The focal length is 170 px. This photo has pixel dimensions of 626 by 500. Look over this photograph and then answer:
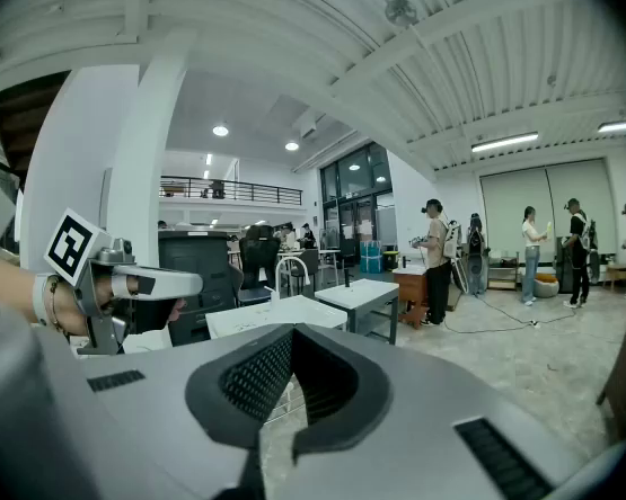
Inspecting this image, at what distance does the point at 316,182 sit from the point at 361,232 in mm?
2945

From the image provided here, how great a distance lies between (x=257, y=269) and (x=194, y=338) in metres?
1.077

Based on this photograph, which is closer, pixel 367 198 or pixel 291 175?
pixel 367 198

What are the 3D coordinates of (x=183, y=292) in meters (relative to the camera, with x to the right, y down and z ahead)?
(-0.146, 0.050, 0.161)

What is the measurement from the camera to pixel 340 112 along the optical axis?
156.9 cm

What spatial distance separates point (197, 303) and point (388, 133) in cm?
299.6

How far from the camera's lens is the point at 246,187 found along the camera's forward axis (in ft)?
20.253

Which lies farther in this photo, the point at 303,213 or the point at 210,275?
the point at 303,213

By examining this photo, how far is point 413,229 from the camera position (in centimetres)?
423.8

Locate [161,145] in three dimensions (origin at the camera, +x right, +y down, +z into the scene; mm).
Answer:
(-850, -589, 656)

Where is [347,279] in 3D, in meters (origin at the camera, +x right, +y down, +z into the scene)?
(0.326, 0.279, 1.578)

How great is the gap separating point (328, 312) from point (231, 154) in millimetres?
6991

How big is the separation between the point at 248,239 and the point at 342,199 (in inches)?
204.76

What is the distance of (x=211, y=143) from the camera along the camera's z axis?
4.835 m

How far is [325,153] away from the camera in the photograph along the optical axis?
6.135 meters

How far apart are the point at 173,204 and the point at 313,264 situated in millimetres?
5464

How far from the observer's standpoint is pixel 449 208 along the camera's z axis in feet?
11.408

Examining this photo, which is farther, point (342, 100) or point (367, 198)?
point (367, 198)

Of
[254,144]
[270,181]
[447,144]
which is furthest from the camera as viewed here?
[270,181]

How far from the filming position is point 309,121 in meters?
4.631

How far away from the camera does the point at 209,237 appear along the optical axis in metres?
1.029

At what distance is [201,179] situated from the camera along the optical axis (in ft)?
17.004

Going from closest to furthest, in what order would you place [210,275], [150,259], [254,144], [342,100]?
[150,259] < [210,275] < [342,100] < [254,144]
